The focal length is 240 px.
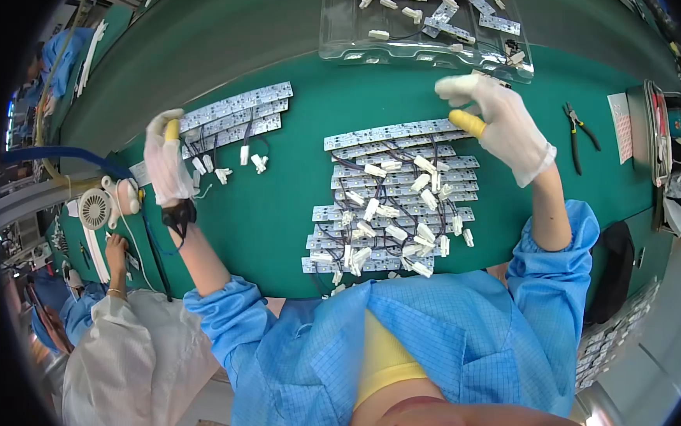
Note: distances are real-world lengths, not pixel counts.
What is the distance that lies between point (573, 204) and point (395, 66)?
368 millimetres

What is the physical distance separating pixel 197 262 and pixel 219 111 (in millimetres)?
212

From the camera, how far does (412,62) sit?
0.888ft

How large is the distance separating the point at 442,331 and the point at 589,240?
0.913ft

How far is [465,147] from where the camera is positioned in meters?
0.283

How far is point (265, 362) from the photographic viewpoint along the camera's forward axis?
244mm

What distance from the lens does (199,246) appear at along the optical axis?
29.9 cm

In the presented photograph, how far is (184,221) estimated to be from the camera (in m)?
0.260

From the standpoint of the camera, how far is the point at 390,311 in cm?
22.3

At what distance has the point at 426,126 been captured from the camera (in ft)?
0.912

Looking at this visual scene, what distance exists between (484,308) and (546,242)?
5.58 inches

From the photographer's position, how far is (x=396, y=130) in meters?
0.284

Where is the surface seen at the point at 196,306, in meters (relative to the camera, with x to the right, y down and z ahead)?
(-0.228, 0.144, 0.304)

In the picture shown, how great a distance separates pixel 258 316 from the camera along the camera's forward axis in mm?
311

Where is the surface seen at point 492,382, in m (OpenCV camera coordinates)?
(0.120, 0.140, 0.128)

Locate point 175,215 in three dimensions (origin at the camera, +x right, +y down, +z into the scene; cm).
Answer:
(-20.7, 0.4, 24.7)
